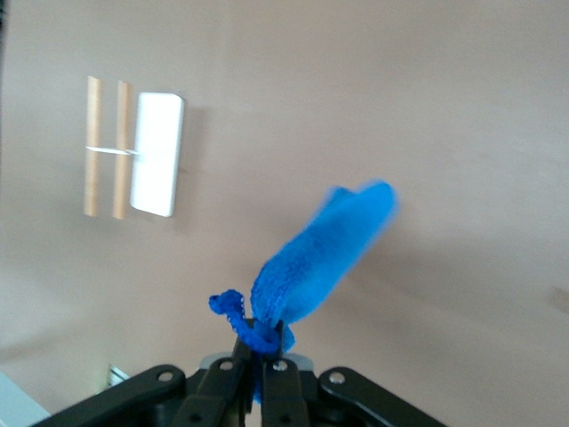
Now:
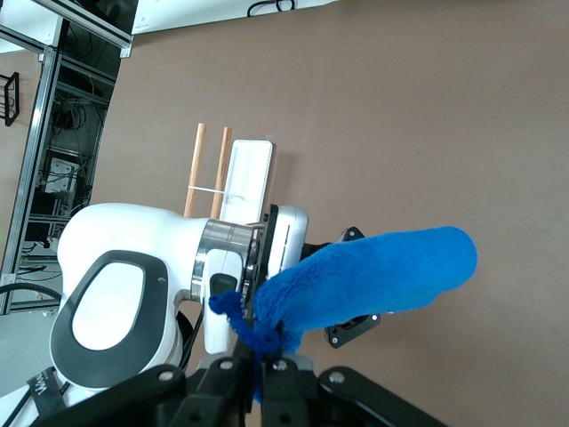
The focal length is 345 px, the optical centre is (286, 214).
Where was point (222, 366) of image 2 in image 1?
on the gripper
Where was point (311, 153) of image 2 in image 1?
[220, 108]
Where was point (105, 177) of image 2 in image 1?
[10, 133]
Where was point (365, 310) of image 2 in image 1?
moved
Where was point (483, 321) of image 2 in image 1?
[374, 272]
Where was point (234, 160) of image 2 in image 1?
[142, 116]
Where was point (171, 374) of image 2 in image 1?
on the gripper
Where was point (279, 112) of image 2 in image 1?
[186, 62]
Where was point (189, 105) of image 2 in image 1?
[93, 51]
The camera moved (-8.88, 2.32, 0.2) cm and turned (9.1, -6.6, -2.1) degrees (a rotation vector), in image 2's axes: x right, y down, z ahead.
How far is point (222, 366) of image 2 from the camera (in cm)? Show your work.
In image 1: it moves with the camera, so can't triangulate
Depth ≈ 11.6 cm
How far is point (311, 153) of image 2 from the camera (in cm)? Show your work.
In image 1: (220, 108)
Lens distortion: small
Without the rotation = (220, 108) rotated by (-9.1, 6.6, 2.1) degrees = (265, 165)
Disparity in x = 265 - 311 = -46 px
Pixels from centre = 265 - 286 = -21 px
Depth = (focal length * move right - pixels from centre * move ahead) / disparity = (345 * (-8.88) - (-21) * 0.2) / (-46) = (-3063.6 - (-4.2)) / (-46) = -3059.4 / (-46) = 66.5 cm
